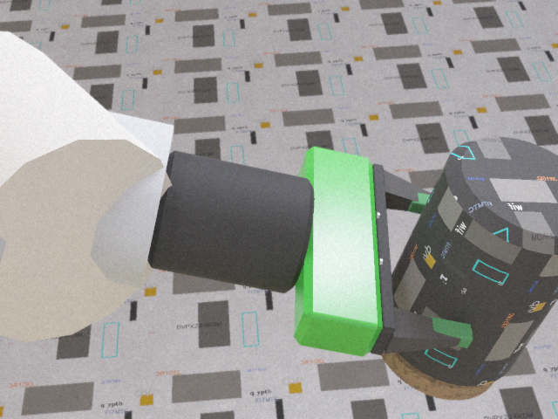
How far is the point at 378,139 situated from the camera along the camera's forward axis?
218.9 cm

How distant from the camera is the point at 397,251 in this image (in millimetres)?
1907

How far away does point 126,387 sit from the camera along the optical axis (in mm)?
1669

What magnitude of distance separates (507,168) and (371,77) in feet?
6.393

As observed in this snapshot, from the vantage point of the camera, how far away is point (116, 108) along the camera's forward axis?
7.582ft

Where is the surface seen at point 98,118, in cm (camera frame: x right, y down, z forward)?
(-8.2, -4.1, 42.9)

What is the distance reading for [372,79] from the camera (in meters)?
2.374

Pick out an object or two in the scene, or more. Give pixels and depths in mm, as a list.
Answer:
- jar (480, 264): 446 mm

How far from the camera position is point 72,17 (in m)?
2.649

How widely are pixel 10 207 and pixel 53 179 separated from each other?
0.022m

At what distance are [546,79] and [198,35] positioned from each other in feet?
3.025

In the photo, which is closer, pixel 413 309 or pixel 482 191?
pixel 482 191

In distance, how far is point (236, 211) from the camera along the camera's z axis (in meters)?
0.453

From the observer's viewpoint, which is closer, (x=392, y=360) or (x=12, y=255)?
(x=12, y=255)

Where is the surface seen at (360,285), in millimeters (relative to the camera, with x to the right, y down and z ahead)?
(39, 37, 456)

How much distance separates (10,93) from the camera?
429mm

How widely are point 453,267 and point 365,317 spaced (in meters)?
0.052

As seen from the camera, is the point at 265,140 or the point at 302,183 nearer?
the point at 302,183
